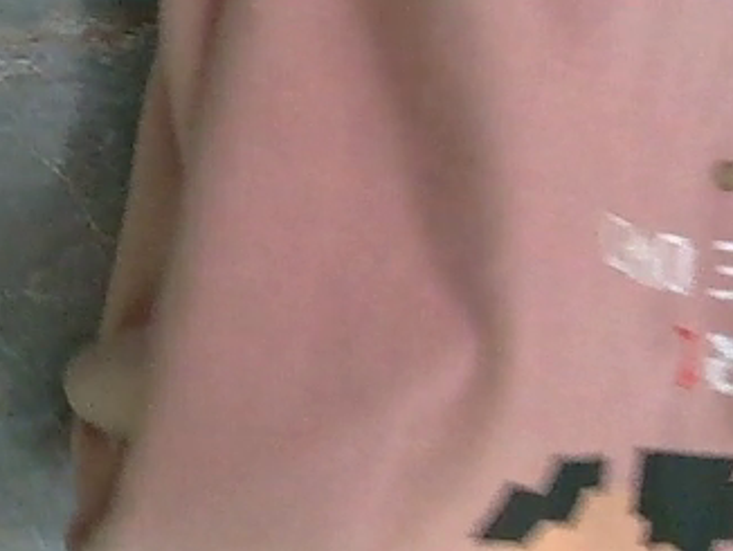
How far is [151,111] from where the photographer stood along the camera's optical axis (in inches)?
5.89

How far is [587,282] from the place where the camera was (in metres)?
0.162

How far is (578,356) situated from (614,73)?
55 mm

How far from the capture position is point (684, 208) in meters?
0.194

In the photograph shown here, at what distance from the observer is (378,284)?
138 millimetres

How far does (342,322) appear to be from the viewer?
0.447 feet

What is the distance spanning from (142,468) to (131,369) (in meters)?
0.019

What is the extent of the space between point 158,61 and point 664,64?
10.1 cm

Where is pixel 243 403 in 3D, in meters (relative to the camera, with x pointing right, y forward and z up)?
(-0.018, 0.132, -0.019)

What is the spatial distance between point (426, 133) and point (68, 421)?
84 mm

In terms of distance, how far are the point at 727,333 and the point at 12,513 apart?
0.153 metres

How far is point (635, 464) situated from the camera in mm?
180

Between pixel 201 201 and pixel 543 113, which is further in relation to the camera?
pixel 543 113

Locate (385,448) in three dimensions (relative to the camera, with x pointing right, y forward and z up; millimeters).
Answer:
(3, 144, -28)

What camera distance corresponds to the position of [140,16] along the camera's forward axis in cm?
15.4

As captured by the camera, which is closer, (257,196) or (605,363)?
(257,196)

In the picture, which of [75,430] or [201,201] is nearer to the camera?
[201,201]

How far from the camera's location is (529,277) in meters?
0.145

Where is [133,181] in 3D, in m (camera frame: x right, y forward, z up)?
(-0.041, 0.154, 0.017)

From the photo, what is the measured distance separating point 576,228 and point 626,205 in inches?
0.91

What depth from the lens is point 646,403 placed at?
18.0cm
